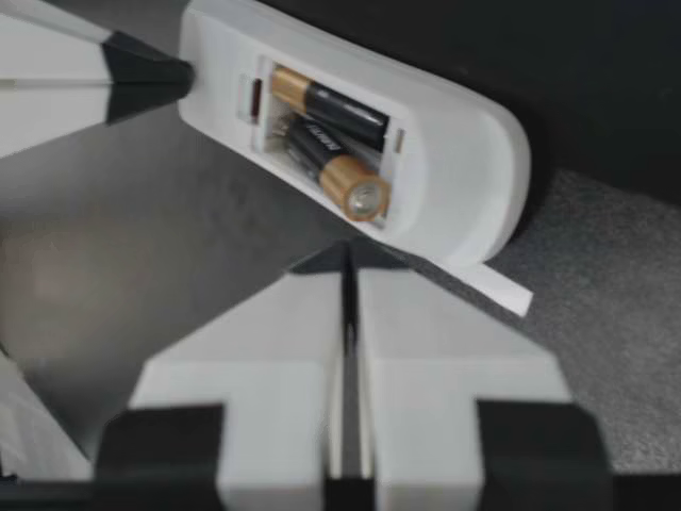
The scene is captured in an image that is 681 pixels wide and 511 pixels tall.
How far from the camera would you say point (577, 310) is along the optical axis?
0.18 meters

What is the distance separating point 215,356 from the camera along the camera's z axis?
0.232ft

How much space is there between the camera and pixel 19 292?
21.42 inches

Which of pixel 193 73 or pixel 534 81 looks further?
pixel 193 73

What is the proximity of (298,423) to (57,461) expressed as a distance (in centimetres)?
58.9

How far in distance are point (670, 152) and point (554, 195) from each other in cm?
3.1

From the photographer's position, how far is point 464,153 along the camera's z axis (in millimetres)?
173

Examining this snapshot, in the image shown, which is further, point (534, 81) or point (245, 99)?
point (245, 99)

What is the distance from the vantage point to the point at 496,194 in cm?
17.4

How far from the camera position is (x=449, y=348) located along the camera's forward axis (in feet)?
0.23

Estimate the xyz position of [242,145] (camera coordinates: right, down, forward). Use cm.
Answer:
(-3.2, -4.1, 23.0)

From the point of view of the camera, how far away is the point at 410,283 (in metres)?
0.09

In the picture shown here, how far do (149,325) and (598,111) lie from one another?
282mm

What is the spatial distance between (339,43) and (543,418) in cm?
16.9

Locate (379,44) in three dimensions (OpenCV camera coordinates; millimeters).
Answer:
(13, -68, 208)

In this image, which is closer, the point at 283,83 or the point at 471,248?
the point at 471,248

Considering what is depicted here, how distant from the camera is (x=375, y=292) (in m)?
0.09

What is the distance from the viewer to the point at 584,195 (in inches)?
6.73

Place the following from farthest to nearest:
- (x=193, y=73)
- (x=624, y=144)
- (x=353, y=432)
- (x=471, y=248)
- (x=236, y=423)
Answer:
(x=353, y=432)
(x=193, y=73)
(x=471, y=248)
(x=624, y=144)
(x=236, y=423)

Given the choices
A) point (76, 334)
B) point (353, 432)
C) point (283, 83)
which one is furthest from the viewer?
point (76, 334)

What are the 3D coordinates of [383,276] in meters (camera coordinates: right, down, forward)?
(0.007, 0.002, 0.096)

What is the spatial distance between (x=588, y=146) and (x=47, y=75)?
0.16 meters

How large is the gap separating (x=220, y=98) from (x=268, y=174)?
0.139 feet
